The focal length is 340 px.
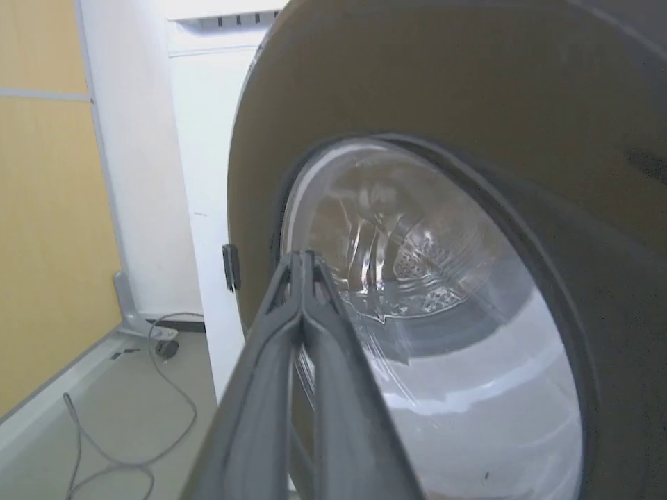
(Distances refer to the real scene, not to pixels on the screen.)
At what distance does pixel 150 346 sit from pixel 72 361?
22.5 centimetres

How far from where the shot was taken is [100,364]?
0.974 m

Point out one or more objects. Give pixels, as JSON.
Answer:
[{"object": "door", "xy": [492, 174]}]

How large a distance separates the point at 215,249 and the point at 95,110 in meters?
0.786

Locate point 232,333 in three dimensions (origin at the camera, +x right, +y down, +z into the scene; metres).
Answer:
(-0.151, 0.124, 0.495)

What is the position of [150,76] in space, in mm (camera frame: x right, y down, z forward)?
(-494, -468, 859)

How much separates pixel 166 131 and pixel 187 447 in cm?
79.9

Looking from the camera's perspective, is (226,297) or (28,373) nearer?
(226,297)

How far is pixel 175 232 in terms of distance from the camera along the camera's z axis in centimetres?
100.9

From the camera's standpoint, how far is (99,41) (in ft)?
2.736

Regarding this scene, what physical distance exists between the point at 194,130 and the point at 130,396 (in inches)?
31.07

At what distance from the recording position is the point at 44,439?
724 mm

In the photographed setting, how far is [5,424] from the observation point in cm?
69.6

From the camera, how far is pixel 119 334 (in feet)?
3.484

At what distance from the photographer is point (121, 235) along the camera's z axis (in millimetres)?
1020

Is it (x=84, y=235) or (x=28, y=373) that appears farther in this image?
(x=84, y=235)

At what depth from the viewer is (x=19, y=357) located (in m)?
0.720

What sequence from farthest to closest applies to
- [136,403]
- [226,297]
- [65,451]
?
1. [136,403]
2. [65,451]
3. [226,297]
